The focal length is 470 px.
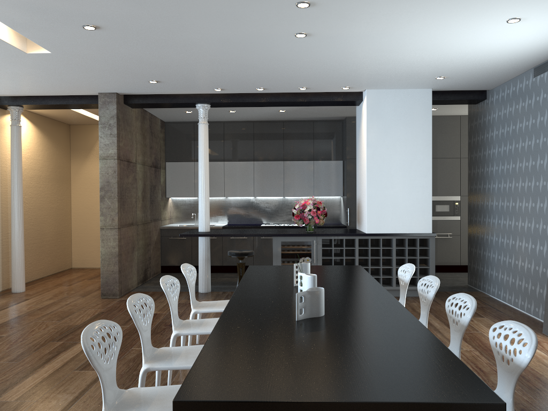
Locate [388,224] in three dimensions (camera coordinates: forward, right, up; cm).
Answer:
(681, 165, -27)

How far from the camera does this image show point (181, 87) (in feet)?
21.6

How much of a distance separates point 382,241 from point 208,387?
564 centimetres

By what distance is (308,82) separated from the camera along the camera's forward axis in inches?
249

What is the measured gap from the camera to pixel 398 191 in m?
6.80

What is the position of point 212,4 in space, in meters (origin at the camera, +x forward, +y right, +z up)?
(3.75, -0.49, 1.59)

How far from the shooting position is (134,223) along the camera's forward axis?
765 centimetres

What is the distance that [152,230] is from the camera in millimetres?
8679

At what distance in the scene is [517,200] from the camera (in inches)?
240

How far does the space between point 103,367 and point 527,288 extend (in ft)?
17.4

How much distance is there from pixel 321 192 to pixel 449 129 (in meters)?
2.70

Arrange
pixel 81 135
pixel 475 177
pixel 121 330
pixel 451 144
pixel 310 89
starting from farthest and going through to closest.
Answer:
pixel 81 135 > pixel 451 144 > pixel 475 177 > pixel 310 89 > pixel 121 330

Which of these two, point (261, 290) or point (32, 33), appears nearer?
point (261, 290)

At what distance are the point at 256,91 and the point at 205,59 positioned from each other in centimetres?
167

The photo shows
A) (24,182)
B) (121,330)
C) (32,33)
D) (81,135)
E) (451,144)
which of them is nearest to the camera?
(121,330)

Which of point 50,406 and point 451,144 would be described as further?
point 451,144

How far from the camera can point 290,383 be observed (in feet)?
6.16

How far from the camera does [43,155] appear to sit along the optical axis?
8.78m

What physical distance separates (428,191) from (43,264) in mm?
6889

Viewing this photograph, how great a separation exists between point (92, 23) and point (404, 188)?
4.55 metres

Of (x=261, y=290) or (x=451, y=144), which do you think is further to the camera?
(x=451, y=144)

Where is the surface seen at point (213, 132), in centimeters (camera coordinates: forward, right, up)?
(954, -122, 146)

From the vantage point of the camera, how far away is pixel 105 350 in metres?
4.58
